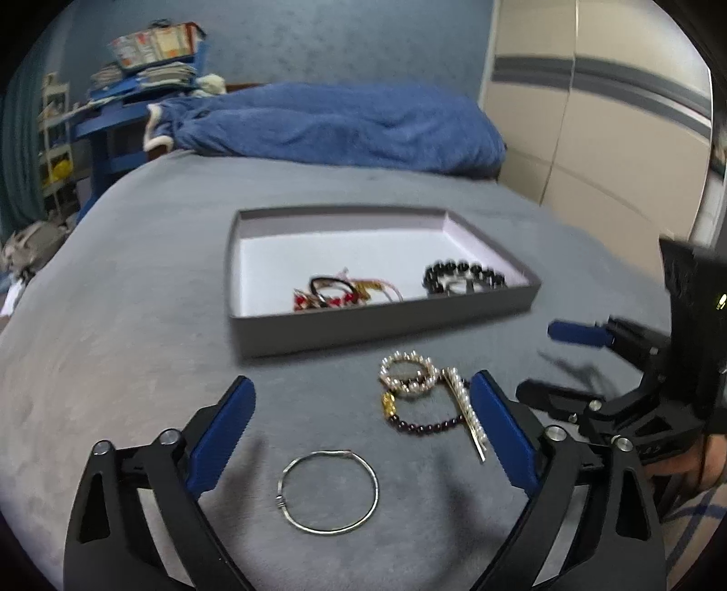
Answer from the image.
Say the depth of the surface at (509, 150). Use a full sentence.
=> The range from the camera to the surface at (509, 150) is 1.463 m.
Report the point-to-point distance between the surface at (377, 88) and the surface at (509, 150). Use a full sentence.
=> From the surface at (377, 88) to the surface at (509, 150) it is 0.990 m.
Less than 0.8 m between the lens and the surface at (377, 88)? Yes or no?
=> No
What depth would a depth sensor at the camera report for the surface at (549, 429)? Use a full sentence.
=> Measured from the camera, the surface at (549, 429) is 0.064 m away.
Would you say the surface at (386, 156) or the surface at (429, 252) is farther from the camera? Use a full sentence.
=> Seen from the camera, of the surface at (386, 156) and the surface at (429, 252) the further one is the surface at (386, 156).
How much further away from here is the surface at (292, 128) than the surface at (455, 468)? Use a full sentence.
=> The front-to-back separation from the surface at (455, 468) back to the surface at (292, 128) is 0.692 m.
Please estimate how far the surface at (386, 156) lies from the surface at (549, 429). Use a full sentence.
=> The Euclidean distance from the surface at (386, 156) to the surface at (549, 429) measures 1.010 m.
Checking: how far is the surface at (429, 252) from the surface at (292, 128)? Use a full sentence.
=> The vector from the surface at (429, 252) to the surface at (292, 128) has a length of 0.795 m.
